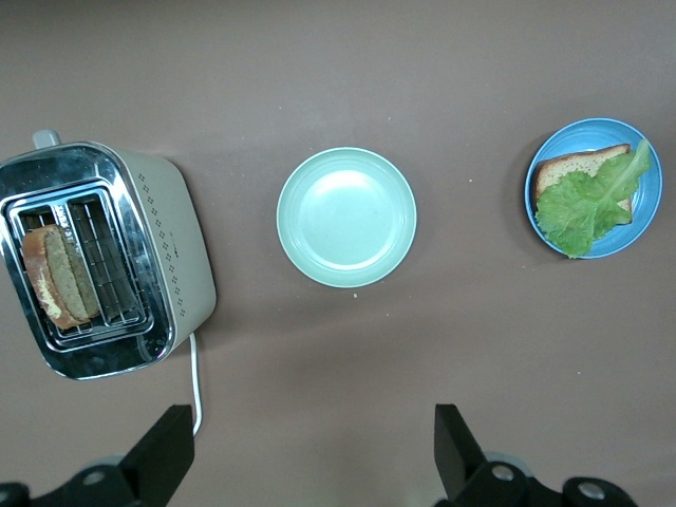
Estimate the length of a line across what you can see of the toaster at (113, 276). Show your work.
Actual size ≈ 24.4 cm
Edges: (69, 144), (143, 366)
Size in pixels = √((143 − 69)² + (366 − 144)²) = 234 px
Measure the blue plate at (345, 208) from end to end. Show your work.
Actual size ≈ 19.8 cm
Edges: (346, 147), (346, 286)
Size in pixels = 286 − 147 = 139 px
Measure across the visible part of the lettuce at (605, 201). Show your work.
Actual size ≈ 9.1 cm
Edges: (584, 172), (621, 223)
Size in pixels = √((621 − 584)² + (223 − 172)²) = 63 px
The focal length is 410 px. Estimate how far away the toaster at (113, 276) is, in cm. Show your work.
Depth = focal length × actual size ÷ size in pixels = 410 × 24.4 ÷ 234 = 42.8 cm
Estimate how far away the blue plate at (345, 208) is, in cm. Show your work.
Depth = focal length × actual size ÷ size in pixels = 410 × 19.8 ÷ 139 = 58.4 cm
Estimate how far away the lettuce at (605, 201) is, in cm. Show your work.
Depth = focal length × actual size ÷ size in pixels = 410 × 9.1 ÷ 63 = 59.2 cm
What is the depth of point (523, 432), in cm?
66.0
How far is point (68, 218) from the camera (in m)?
0.42
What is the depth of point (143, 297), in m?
0.43
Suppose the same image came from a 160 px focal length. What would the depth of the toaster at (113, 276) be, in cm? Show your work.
Depth = focal length × actual size ÷ size in pixels = 160 × 24.4 ÷ 234 = 16.7 cm
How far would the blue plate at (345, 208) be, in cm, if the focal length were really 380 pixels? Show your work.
Depth = focal length × actual size ÷ size in pixels = 380 × 19.8 ÷ 139 = 54.1 cm
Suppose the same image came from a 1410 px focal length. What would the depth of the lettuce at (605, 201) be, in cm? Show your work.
Depth = focal length × actual size ÷ size in pixels = 1410 × 9.1 ÷ 63 = 203.7 cm
